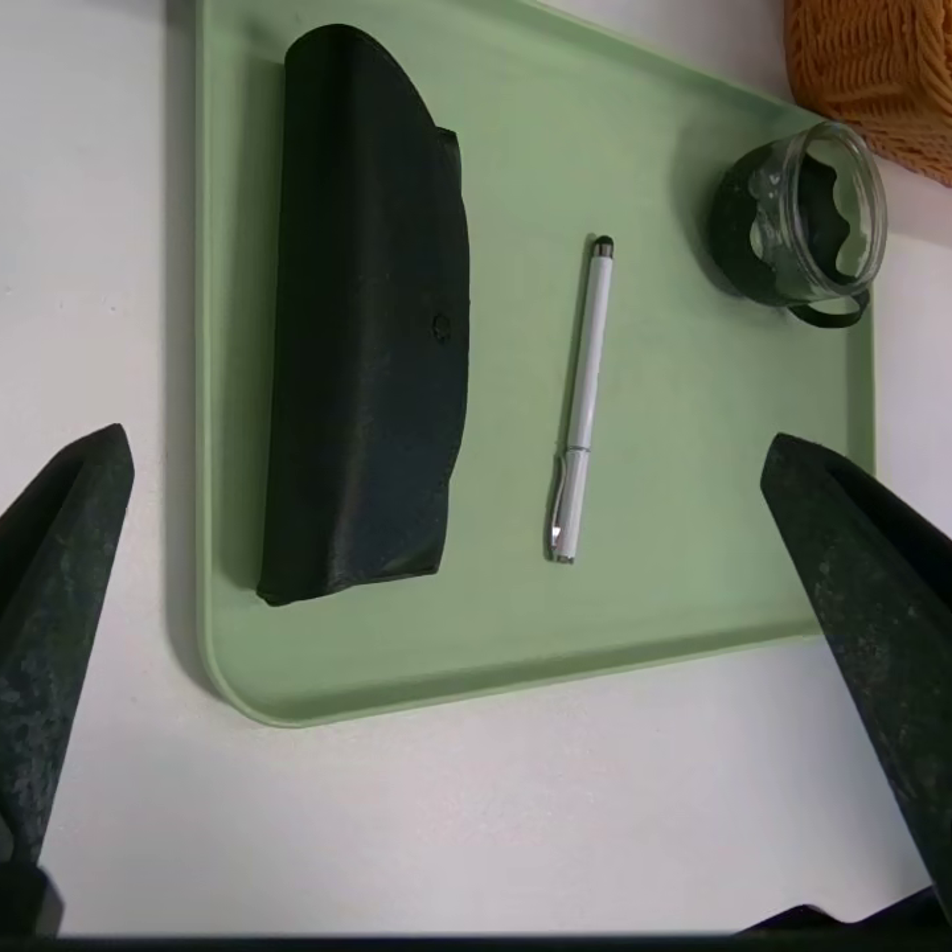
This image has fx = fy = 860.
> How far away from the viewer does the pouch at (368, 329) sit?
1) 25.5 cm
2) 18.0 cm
1
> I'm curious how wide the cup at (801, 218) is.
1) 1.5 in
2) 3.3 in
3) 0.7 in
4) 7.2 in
2
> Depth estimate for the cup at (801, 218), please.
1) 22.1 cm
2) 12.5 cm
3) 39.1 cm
3
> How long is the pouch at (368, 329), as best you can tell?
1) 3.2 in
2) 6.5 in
2
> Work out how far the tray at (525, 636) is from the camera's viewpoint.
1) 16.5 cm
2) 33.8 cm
2
